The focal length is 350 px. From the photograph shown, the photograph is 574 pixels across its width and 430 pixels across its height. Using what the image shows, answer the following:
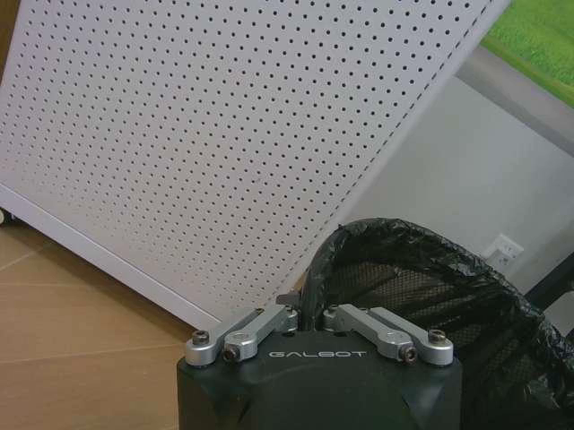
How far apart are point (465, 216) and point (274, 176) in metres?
0.72

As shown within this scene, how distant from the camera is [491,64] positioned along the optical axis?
86.5 centimetres

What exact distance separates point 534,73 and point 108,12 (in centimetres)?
93.0

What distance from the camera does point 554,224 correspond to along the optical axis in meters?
0.97

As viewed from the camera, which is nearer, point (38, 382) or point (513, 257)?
point (38, 382)

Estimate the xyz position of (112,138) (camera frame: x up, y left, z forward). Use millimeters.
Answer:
(124, 262, 526)

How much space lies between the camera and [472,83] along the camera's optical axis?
88.7 cm

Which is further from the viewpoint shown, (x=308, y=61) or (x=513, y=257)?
(x=513, y=257)

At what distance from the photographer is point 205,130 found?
0.50 metres

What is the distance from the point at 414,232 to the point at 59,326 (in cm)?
55.6

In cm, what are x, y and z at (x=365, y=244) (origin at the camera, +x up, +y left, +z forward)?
(-1.8, -6.1, 28.0)

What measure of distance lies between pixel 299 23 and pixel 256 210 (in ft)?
0.83

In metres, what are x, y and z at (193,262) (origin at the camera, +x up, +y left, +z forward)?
(-0.068, 0.154, 0.576)

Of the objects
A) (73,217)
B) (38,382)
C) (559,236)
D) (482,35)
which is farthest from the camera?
(559,236)

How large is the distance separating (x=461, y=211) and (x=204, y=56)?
0.83 metres

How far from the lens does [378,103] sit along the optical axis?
1.480 ft

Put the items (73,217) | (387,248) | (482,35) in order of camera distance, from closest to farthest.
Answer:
1. (387,248)
2. (482,35)
3. (73,217)

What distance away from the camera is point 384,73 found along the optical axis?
0.44 metres

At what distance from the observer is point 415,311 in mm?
296

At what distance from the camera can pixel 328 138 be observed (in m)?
0.47

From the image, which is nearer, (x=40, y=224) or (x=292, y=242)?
(x=292, y=242)

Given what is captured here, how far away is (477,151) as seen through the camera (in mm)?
938

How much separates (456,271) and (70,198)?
575 mm
